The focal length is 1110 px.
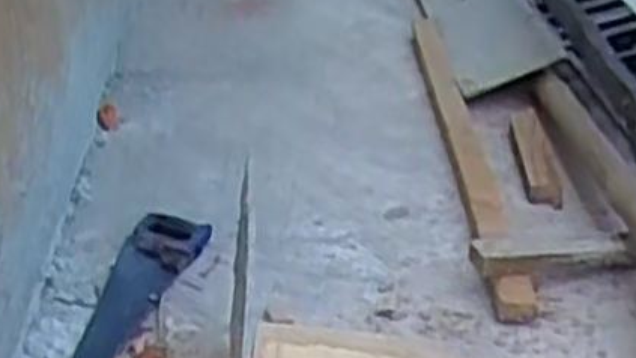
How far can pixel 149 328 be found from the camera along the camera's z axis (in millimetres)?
1468

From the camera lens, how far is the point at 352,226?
168.1 cm

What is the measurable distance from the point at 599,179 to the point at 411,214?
0.297 metres

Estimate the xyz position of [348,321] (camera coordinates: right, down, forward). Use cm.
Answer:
(4.1, 19.5, 152.3)

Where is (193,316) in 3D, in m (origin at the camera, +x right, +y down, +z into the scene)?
(-0.169, 0.186, 1.498)

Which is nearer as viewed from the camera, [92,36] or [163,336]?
[163,336]

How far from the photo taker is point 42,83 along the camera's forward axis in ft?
4.616

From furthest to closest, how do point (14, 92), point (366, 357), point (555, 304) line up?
point (555, 304), point (366, 357), point (14, 92)

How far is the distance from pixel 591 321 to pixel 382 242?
32.3 cm

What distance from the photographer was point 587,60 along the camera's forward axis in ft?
5.591

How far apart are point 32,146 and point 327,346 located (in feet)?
1.475

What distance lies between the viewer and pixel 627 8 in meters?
1.838

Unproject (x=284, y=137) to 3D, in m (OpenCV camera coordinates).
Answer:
(-0.053, -0.066, 1.776)

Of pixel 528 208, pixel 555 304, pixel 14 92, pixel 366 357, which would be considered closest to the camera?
pixel 14 92

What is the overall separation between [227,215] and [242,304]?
183 mm

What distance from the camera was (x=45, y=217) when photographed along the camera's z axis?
1493mm

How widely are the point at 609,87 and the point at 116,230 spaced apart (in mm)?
747

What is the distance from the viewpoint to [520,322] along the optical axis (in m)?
1.552

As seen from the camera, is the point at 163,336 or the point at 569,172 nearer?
the point at 163,336

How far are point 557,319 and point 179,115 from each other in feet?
2.233

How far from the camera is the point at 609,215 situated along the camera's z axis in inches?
67.71

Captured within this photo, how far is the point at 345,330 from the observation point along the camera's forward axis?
148.2 cm

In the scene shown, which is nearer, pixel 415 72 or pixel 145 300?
pixel 145 300
